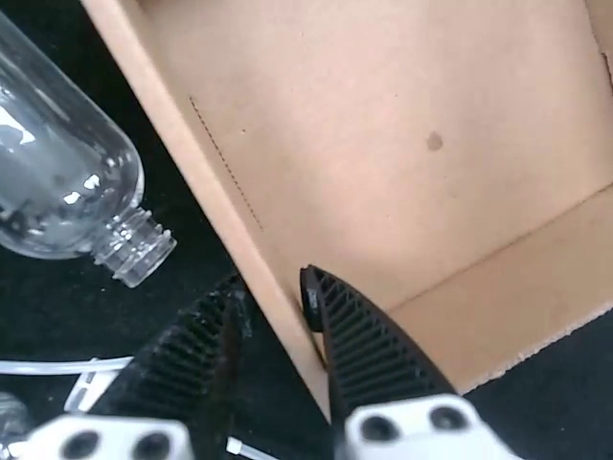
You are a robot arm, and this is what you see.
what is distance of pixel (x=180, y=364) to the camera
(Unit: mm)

About 93 millimetres

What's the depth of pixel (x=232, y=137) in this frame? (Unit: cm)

About 14.7 centimetres

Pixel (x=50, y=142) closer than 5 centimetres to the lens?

No

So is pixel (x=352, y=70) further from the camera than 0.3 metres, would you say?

No

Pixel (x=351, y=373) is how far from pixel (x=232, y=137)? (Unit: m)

About 0.088 metres

